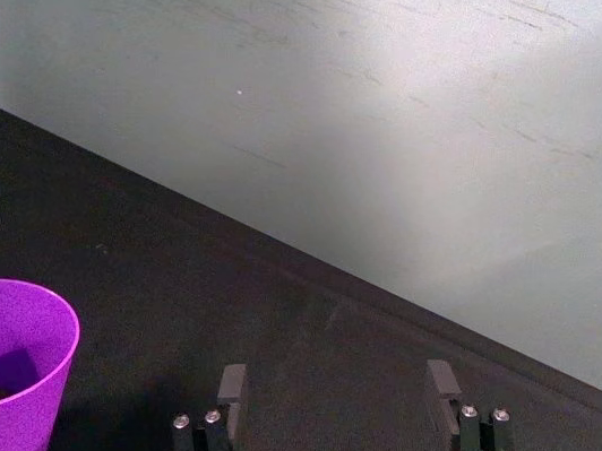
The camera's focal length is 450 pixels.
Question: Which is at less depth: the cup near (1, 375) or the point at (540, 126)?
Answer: the cup near (1, 375)

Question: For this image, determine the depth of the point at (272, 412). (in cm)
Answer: 28.4 centimeters

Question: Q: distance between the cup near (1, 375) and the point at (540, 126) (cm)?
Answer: 63.4 centimeters

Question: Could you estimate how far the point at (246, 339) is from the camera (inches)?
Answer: 12.7 inches

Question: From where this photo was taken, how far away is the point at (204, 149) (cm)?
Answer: 77.3 centimeters

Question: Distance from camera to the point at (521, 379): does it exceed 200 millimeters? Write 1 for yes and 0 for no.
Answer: 1

